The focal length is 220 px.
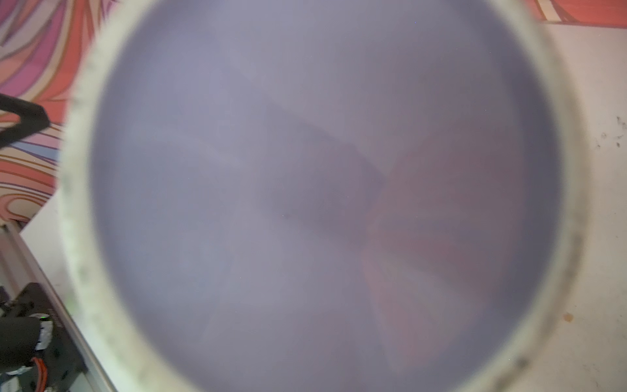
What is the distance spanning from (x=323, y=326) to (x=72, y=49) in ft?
2.32

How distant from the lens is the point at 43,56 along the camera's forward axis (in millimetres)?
436

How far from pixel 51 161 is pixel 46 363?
405mm

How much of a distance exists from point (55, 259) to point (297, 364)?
0.53 metres

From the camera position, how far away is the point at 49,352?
12.05 inches

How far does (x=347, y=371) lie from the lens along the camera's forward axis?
0.255ft

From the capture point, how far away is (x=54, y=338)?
31.3 centimetres

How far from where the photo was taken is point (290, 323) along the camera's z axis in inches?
3.26

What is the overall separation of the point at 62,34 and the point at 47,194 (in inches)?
12.80

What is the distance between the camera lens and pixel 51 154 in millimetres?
488

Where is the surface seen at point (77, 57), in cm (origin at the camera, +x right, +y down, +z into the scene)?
(-48.1, -27.9, 47.2)

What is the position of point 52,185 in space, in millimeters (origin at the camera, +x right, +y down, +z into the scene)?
(-571, -21, 504)

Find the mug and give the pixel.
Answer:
[322,186]

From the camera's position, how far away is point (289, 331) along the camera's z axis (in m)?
0.08

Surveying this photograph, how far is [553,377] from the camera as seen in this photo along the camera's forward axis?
186 mm
